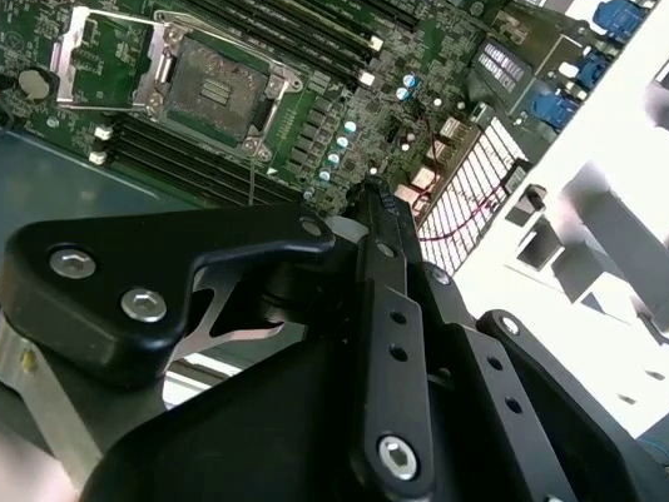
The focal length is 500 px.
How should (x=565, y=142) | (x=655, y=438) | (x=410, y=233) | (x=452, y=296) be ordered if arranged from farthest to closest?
(x=655, y=438), (x=565, y=142), (x=410, y=233), (x=452, y=296)

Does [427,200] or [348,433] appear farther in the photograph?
[427,200]

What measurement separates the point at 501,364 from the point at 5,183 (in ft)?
1.09

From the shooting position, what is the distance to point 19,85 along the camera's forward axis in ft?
1.13

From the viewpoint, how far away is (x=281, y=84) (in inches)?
12.99

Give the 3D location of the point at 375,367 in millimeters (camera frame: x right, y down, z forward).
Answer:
(6, 18, 78)

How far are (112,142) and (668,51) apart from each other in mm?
329

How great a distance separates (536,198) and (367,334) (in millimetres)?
146

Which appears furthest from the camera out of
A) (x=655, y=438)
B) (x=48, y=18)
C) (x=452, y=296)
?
(x=655, y=438)

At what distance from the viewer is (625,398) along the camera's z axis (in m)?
0.50

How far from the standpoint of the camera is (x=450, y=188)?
318 millimetres

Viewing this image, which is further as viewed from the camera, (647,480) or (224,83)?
(224,83)

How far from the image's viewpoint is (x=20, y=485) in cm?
40.0

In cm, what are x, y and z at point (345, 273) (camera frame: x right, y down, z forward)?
(0.3, 0.5, 11.5)

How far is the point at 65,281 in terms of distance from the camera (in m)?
0.07

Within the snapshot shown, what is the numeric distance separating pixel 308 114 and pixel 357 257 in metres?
0.24

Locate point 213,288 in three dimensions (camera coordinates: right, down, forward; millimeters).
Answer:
(-23, 7, 97)

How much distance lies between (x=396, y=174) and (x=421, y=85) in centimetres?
6.5

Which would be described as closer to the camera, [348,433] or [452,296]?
[348,433]

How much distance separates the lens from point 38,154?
35.1 centimetres

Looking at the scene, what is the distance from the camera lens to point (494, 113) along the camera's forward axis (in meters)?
0.30

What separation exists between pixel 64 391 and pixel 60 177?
32.0 centimetres

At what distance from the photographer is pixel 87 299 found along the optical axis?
0.236ft
